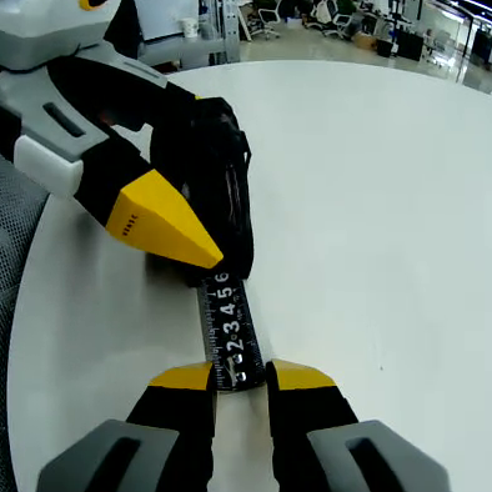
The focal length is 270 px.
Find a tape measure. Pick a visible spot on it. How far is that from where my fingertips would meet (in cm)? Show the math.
Where the fingertips would meet: pixel (242, 359), depth ≈ 12.5 cm
Tape measure: pixel (231, 342), depth ≈ 11.8 cm
Ahead = object depth − fingertip depth = 11.8 − 12.5 = -0.7 cm
Right of the fingertips ≈ -0.6 cm
Down from the fingertips ≈ -1.3 cm
Total distance = √(ahead² + right² + down²) = √((-0.7)² + (-0.6)² + (-1.3)²) = 1.6 cm
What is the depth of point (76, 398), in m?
0.112
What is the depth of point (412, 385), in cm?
10.5
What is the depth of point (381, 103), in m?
0.300
